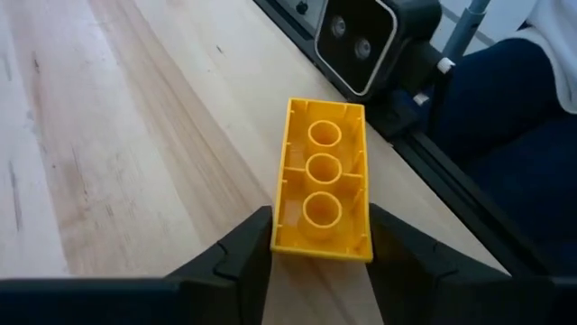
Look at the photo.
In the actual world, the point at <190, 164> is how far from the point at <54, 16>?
around 14.3 centimetres
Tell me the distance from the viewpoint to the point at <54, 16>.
around 17.6 centimetres
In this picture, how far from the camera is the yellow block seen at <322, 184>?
around 10.1 centimetres
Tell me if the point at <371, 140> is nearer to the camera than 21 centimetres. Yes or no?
yes
